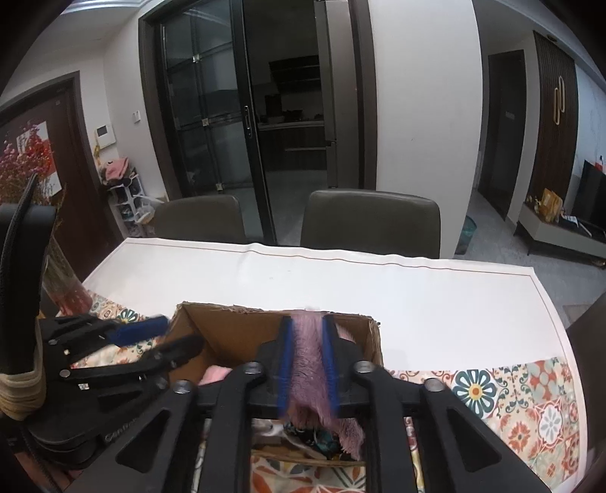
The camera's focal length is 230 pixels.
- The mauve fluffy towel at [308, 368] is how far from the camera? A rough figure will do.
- 0.1 metres.
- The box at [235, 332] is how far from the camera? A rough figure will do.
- 0.3 metres.
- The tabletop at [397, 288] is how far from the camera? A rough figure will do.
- 0.5 metres.
